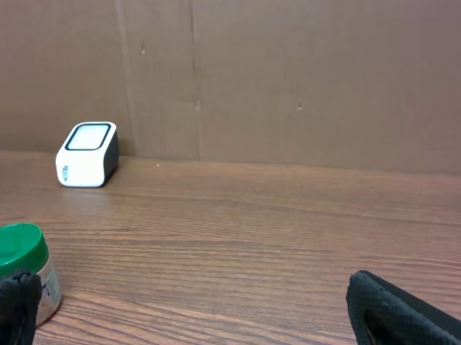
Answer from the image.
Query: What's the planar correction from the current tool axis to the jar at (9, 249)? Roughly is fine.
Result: 17 cm left, then 11 cm down.
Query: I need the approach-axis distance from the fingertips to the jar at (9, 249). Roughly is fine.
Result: 15 cm.
